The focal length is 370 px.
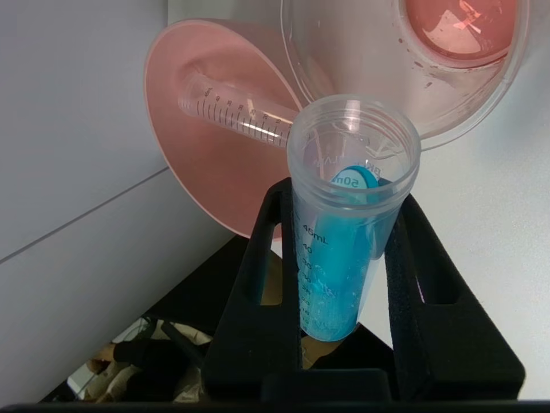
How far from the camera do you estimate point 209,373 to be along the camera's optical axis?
0.224 feet

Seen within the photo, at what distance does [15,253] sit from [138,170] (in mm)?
136

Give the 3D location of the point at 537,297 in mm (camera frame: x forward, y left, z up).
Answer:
(243, -184, -64)

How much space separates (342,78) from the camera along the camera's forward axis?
25.5 cm

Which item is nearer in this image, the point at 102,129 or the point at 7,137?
the point at 7,137

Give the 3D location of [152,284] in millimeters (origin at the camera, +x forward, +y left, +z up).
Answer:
(643, 204, -132)

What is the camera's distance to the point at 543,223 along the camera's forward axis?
0.215m

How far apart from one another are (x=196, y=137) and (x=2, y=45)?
5.03 inches

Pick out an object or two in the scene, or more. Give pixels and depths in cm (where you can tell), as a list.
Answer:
- pink bowl (202,155): 30.3 cm
- clear graduated tube (236,112)
- container (402,75): 22.4 cm

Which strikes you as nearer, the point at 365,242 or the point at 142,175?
the point at 365,242

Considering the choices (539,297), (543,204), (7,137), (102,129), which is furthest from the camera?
(102,129)

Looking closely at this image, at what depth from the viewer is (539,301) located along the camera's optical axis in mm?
243

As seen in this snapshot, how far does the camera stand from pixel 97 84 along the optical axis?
0.312 meters

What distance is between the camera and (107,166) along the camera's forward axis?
1.238 ft

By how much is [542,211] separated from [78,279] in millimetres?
468

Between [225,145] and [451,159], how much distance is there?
0.573ft

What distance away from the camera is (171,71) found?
0.848 feet

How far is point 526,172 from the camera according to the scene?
20.6 cm
